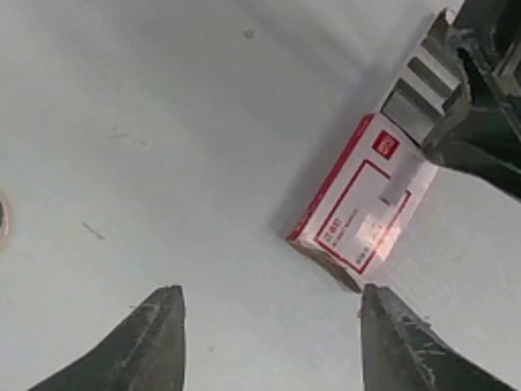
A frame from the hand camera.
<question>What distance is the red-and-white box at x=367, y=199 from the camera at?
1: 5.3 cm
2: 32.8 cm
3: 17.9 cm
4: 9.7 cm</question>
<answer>2</answer>
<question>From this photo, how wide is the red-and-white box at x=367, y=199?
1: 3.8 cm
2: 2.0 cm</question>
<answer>1</answer>
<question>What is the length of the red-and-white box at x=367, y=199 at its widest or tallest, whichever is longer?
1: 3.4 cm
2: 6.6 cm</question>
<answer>2</answer>
